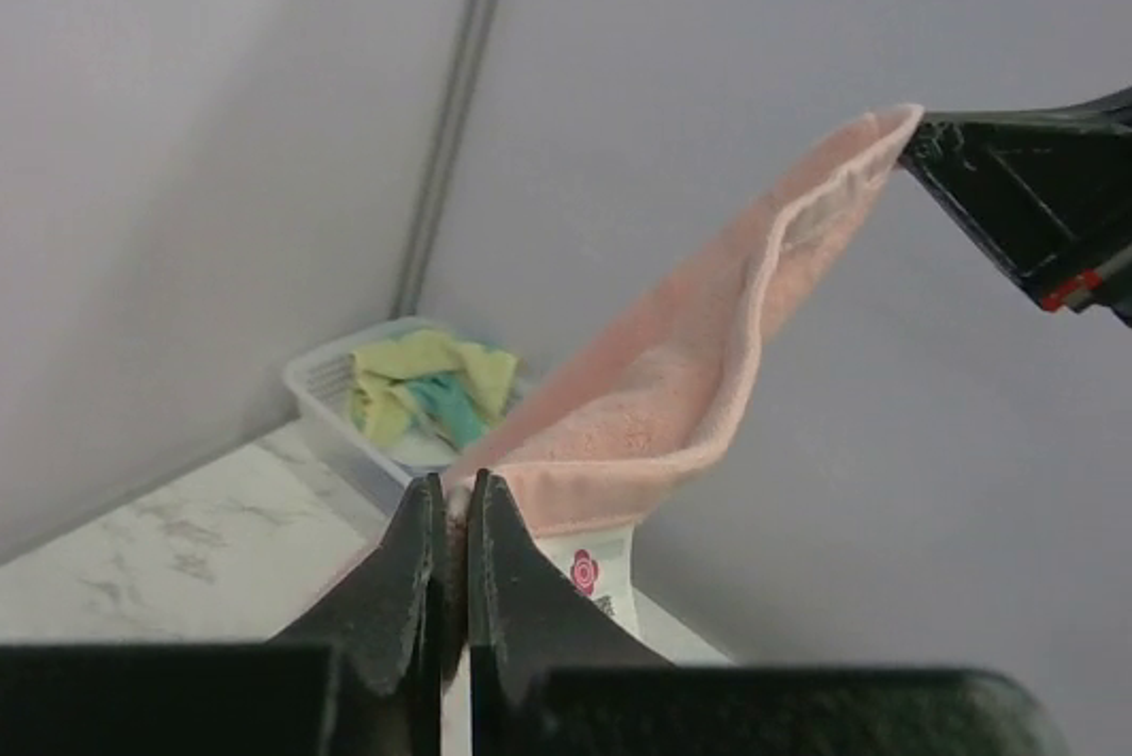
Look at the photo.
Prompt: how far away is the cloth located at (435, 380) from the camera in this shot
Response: around 1.088 m

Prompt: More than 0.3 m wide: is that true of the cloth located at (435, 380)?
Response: no

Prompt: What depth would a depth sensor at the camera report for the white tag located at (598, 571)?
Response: around 0.186 m

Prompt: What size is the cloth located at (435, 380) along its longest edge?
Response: around 0.195 m

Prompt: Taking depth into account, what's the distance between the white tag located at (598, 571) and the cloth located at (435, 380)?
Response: around 0.907 m

